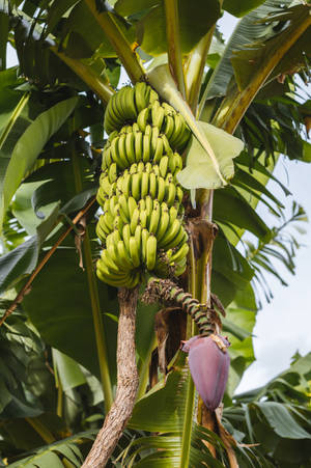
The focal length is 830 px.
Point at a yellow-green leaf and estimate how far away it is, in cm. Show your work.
Location: (203, 162)
Endpoints: (189, 188), (228, 134)
Apparent span = √((228 - 189)² + (188 - 134)²) = 67 px
True span ≈ 24.0 cm
Distance = focal length · true span / apparent span = 830 · 24.0 / 67 = 297.3 cm
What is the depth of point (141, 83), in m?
3.42
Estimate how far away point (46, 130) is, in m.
3.77
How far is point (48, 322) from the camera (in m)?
4.41
